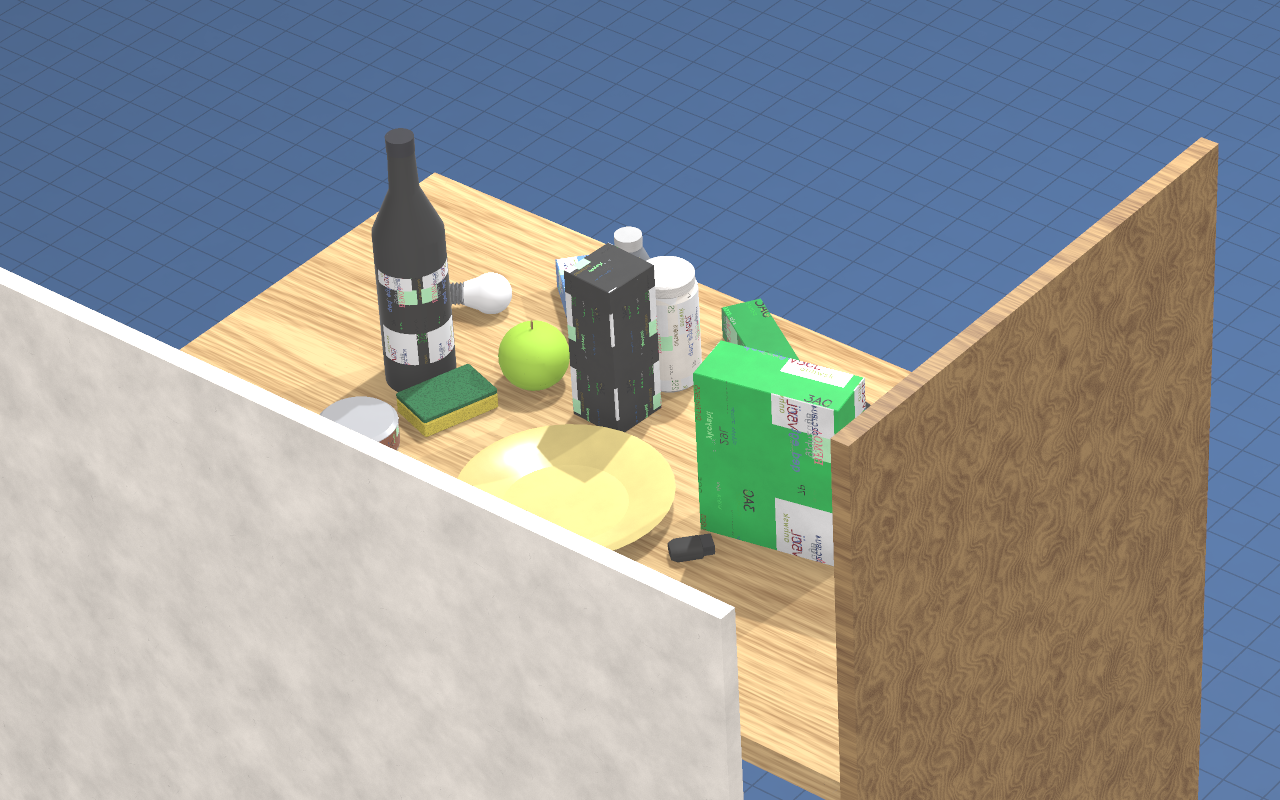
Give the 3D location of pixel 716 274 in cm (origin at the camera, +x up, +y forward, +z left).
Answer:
(16.5, 615.3, -10.1)

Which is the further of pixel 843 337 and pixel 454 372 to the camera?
pixel 843 337

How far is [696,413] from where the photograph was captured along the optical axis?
4.614 meters

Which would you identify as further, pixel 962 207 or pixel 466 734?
pixel 962 207

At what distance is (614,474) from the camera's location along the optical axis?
4774 mm

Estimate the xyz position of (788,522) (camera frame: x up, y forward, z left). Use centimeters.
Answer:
(-12.2, 463.8, -14.8)

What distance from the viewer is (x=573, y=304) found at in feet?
15.673

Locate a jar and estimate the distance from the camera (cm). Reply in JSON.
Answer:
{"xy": [677, 322], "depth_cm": 483.4}

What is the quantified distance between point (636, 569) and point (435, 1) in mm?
2744

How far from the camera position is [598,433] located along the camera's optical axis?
4810mm

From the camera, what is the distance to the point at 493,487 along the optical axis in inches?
187.38

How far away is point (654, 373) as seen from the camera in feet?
15.868

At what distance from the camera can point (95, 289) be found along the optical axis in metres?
6.192

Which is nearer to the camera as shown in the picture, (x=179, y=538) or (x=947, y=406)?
(x=947, y=406)

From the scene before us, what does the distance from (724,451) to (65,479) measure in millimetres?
653

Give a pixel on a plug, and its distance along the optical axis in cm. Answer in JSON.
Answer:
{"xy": [691, 547], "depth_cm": 465.2}

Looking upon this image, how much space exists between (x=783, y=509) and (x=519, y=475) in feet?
1.004

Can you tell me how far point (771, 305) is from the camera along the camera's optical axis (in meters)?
6.090

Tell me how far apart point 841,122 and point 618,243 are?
1.564 meters
